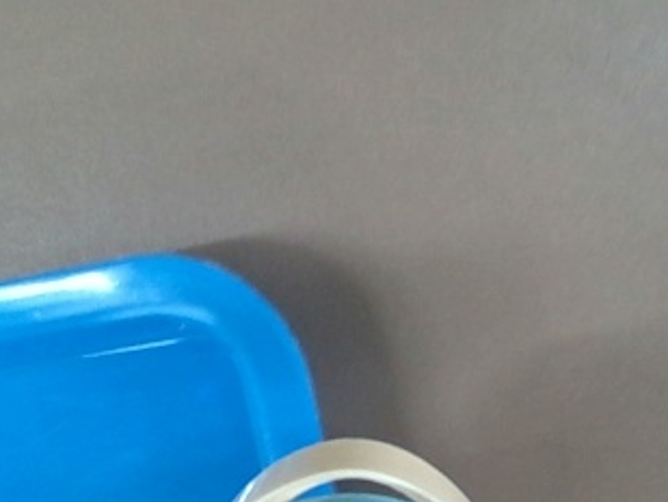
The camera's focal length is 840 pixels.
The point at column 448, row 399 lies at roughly 0.222 meters from the camera.
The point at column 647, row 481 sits 0.214 meters from the camera.
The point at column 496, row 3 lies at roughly 0.214 meters from the camera.
